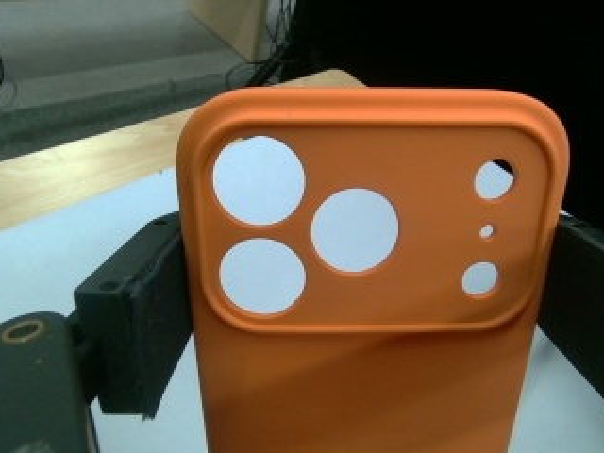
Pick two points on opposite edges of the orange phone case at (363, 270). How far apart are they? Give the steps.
Actual span ≈ 6.7 cm
Edges: (187, 270), (544, 270)
Apparent span = 544 − 187 = 357 px
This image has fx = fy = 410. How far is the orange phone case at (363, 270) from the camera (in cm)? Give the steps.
Depth = focal length × actual span ÷ apparent span = 410 × 6.7 ÷ 357 = 7.7 cm
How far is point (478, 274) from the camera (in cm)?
42.8
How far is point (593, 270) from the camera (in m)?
0.070
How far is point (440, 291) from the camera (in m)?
0.077
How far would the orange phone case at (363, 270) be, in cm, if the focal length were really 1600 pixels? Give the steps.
Depth = focal length × actual span ÷ apparent span = 1600 × 6.7 ÷ 357 = 30.0 cm
